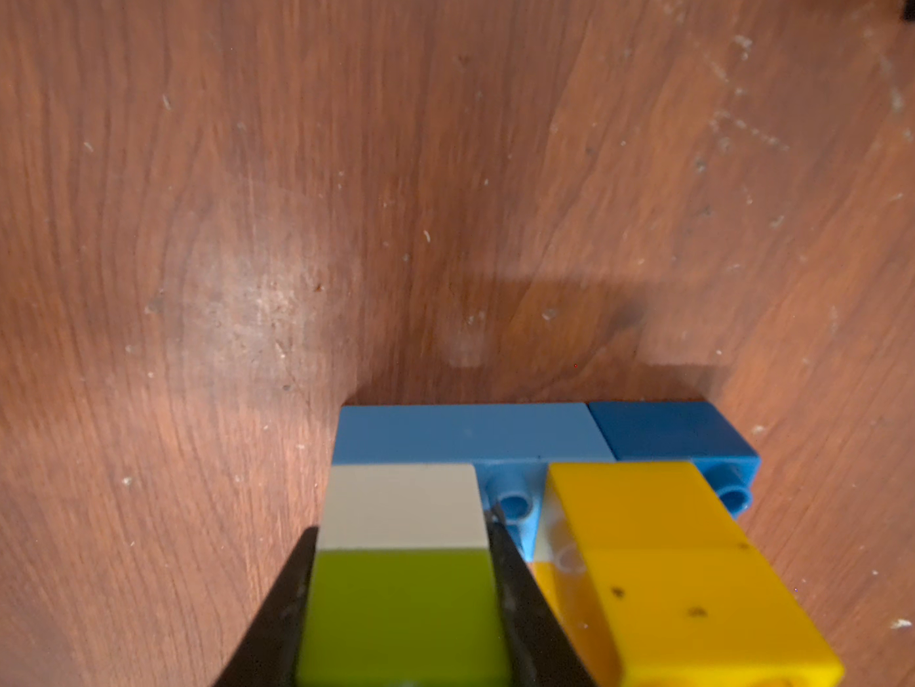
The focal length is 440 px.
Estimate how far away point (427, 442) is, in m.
0.101
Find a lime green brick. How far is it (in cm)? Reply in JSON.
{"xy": [402, 618], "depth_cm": 6.9}
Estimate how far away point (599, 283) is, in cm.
10.0
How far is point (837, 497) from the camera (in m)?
0.129
